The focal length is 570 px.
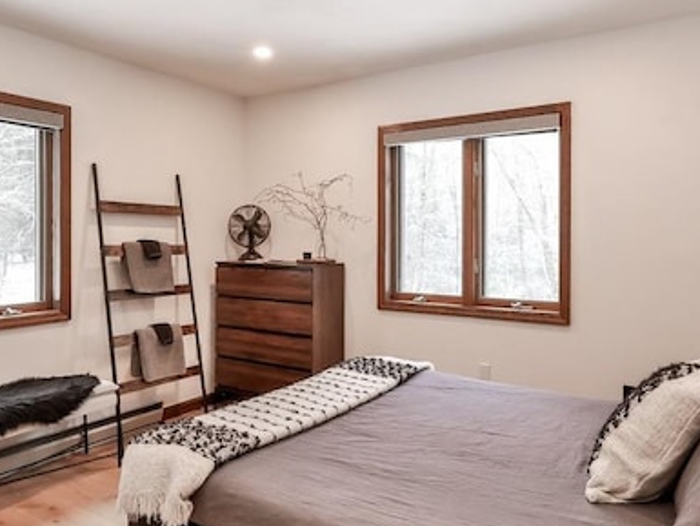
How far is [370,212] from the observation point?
4.07m

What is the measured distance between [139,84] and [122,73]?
0.13 metres

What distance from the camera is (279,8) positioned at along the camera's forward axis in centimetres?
290

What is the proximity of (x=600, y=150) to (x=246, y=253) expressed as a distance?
2642 mm

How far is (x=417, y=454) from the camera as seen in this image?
193cm

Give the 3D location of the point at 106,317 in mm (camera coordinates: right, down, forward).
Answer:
(-1562, 348, 3630)

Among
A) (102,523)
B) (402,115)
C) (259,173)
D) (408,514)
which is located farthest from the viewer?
(259,173)

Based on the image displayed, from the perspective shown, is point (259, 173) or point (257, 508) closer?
point (257, 508)

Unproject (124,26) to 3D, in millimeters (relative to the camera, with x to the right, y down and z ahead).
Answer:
(-1248, -1308, 3105)

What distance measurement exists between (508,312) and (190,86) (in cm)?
278

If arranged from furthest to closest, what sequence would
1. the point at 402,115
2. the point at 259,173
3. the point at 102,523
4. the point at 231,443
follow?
the point at 259,173 > the point at 402,115 > the point at 102,523 > the point at 231,443

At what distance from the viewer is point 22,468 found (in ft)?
10.4

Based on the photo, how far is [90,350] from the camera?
11.7 ft

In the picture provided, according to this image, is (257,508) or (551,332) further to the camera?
(551,332)

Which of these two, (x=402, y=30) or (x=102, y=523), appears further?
(x=402, y=30)

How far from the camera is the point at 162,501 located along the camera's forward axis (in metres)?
1.75

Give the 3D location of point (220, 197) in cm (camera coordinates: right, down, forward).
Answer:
(-103, -52, 449)

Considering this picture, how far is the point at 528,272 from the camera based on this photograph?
3.59 metres

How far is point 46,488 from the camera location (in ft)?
9.78

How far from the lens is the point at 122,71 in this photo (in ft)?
12.2

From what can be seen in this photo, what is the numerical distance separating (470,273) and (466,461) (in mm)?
1983

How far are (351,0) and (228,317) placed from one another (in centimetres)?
243

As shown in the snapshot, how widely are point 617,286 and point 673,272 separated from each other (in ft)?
0.94
